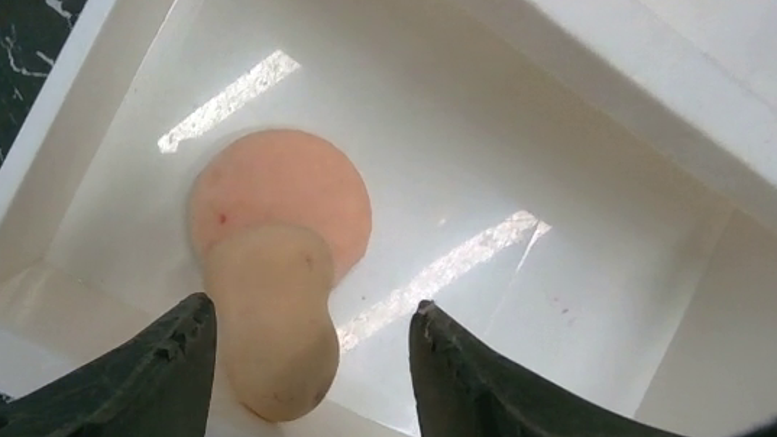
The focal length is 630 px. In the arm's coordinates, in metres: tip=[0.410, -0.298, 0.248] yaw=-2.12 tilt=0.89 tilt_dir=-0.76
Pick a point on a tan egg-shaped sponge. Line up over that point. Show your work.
Tan egg-shaped sponge: at (275, 333)
Spot straight below the gripper: (292, 294)
Offset right in the picture ≈ -0.005 m
Offset up in the picture ≈ -0.010 m
Picture right, in the arm's axes = (cos(yaw), sin(yaw)) = (cos(-2.12), sin(-2.12)) = (-0.522, -0.853)
Picture up, in the arm's axes = (-sin(yaw), cos(yaw)) = (0.853, -0.522)
Move = offset right × picture right + offset up × picture up = -0.005 × (-0.522, -0.853) + (-0.010) × (0.853, -0.522) = (-0.006, 0.009) m
Goal = tip + move = (0.410, -0.298) + (-0.006, 0.009) = (0.404, -0.289) m
Length of the move = √((-0.006)² + 0.009²) = 0.011 m
Lined up already (within 0.02 m)? 0.011 < 0.02, so yes
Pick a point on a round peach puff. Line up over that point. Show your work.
Round peach puff: at (285, 184)
Spot straight below the gripper: (292, 294)
Offset right in the picture ≈ 0.005 m
Offset up in the picture ≈ 0.031 m
Picture right, in the arm's axes = (cos(yaw), sin(yaw)) = (cos(-2.12), sin(-2.12)) = (-0.522, -0.853)
Picture up, in the arm's axes = (-sin(yaw), cos(yaw)) = (0.853, -0.522)
Move = offset right × picture right + offset up × picture up = 0.005 × (-0.522, -0.853) + 0.031 × (0.853, -0.522) = (0.024, -0.020) m
Goal = tip + move = (0.410, -0.298) + (0.024, -0.020) = (0.434, -0.318) m
Length of the move = √(0.024² + (-0.020)²) = 0.031 m
Lined up already (within 0.02 m)? 0.031 ≥ 0.02, so no
